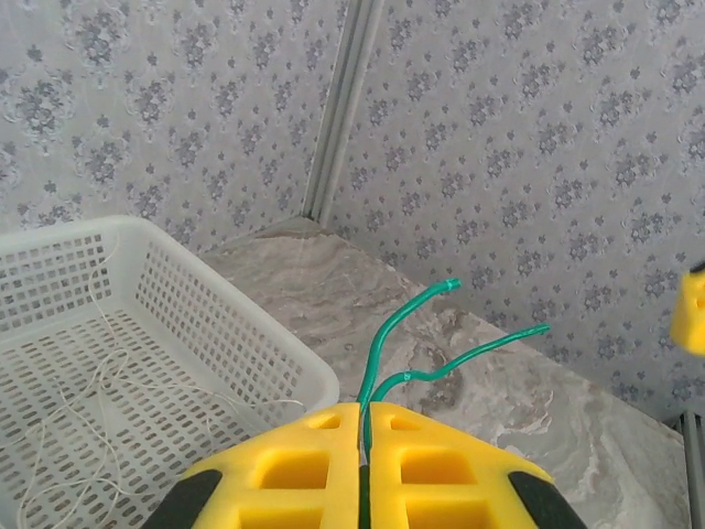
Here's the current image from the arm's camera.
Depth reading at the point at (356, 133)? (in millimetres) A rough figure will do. approximately 810 mm
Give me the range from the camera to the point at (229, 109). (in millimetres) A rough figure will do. approximately 599 mm
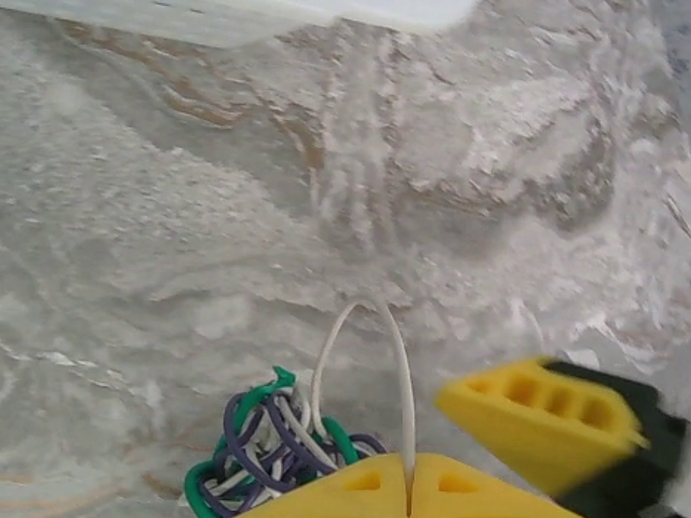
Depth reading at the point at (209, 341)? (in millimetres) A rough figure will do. approximately 220 mm
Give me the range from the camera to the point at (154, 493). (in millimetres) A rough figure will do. approximately 201 mm
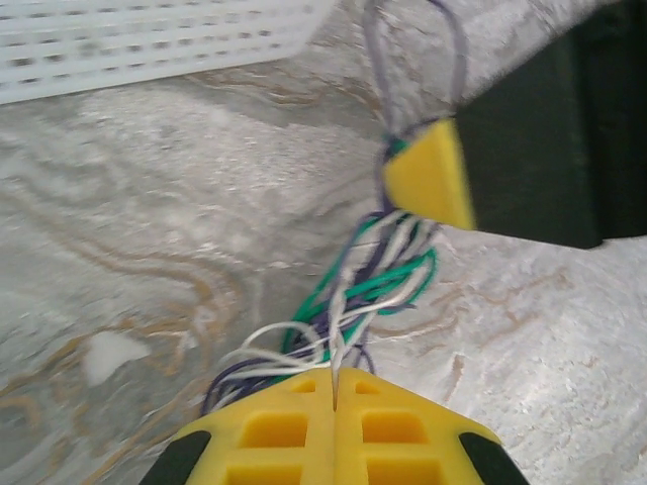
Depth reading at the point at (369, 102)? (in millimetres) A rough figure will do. approximately 249 mm
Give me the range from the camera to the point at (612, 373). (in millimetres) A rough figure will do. approximately 218 mm
